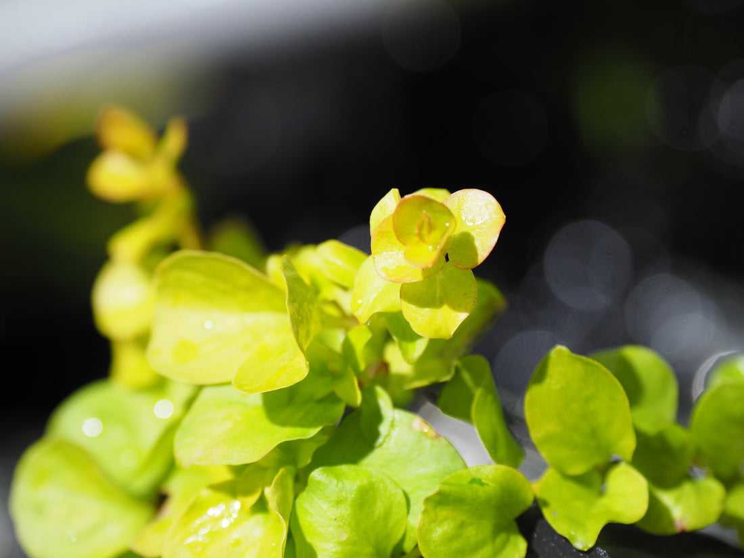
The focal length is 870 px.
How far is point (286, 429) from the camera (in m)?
0.091
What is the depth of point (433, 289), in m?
0.088
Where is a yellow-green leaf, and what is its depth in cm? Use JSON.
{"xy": [222, 325], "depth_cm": 10.3}
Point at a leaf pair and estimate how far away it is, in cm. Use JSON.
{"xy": [582, 446], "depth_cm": 9.4}
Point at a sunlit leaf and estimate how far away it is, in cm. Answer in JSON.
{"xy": [247, 424], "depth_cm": 9.3}
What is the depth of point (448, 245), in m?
0.087
